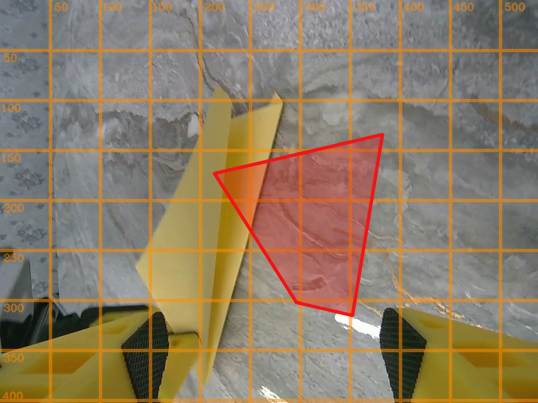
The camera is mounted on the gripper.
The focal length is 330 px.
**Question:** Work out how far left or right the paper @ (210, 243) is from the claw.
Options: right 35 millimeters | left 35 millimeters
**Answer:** left 35 millimeters

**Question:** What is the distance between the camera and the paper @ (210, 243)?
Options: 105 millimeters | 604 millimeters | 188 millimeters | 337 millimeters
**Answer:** 188 millimeters

